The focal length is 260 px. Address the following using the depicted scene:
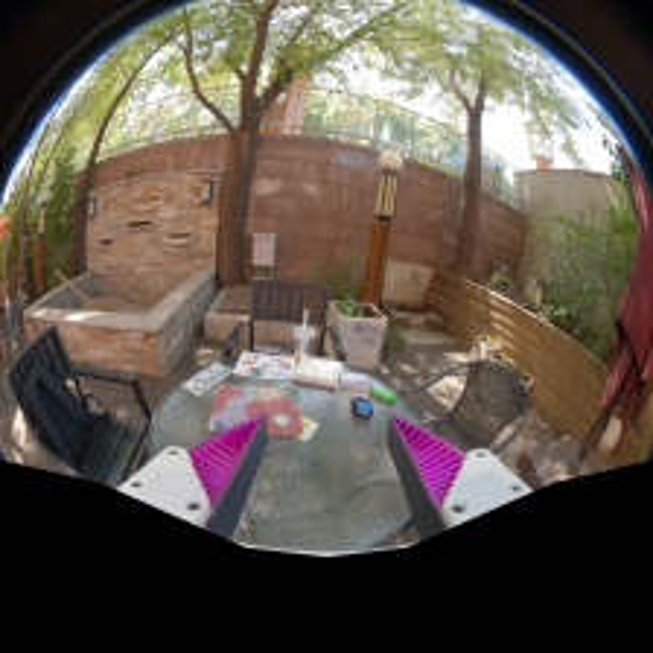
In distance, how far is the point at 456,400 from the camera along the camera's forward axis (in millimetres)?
2049

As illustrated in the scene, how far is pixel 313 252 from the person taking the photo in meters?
3.640

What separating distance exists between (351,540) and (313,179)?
149.04 inches

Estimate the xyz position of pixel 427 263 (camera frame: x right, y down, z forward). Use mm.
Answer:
(1686, -1042, 3986)

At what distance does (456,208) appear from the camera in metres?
3.664

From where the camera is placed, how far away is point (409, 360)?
263.4 centimetres

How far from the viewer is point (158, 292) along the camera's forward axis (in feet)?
10.328

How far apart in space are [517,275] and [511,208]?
5.039 ft

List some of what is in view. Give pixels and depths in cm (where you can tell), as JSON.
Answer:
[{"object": "small blue mouse", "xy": [362, 406], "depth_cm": 72.1}, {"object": "brick wall", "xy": [292, 205], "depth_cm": 330.7}, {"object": "white planter", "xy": [357, 327], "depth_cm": 213.1}, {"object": "dark chair", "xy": [74, 409]}, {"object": "round grey table", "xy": [327, 502], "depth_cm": 44.4}]

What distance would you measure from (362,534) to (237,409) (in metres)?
0.479

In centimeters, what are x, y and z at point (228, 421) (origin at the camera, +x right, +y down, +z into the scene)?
(-26.6, 25.9, 62.3)

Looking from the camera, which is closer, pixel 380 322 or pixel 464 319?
pixel 380 322

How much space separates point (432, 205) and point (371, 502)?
425.3 cm

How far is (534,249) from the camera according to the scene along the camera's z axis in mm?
3864

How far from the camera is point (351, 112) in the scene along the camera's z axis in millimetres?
2781

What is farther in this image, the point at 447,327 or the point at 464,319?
the point at 447,327

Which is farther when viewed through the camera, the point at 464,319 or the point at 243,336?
the point at 464,319

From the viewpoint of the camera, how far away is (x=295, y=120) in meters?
2.750
